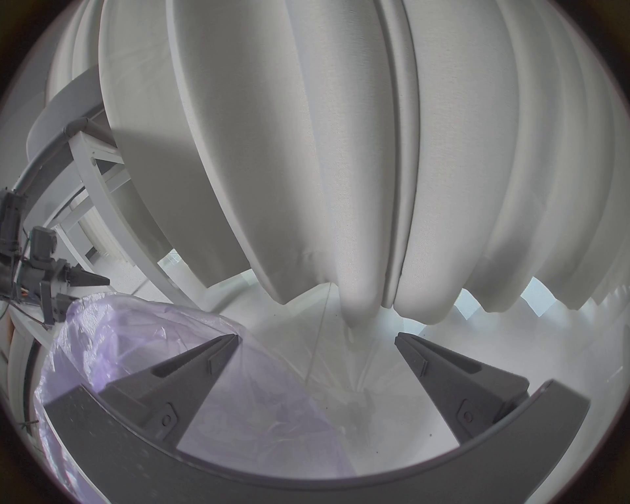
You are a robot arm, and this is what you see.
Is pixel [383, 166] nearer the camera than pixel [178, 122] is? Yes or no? yes
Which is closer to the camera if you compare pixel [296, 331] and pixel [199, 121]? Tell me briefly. Of pixel [296, 331] and pixel [199, 121], the camera is closer to pixel [199, 121].
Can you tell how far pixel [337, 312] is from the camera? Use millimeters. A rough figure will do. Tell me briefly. From where the picture was taken, pixel [337, 312] is about 307 millimeters away.
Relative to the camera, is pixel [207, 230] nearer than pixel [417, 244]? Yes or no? no
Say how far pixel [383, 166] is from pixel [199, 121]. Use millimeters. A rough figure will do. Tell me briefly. A straight line from pixel [383, 166] to pixel [199, 121] would be 172 millimeters long.
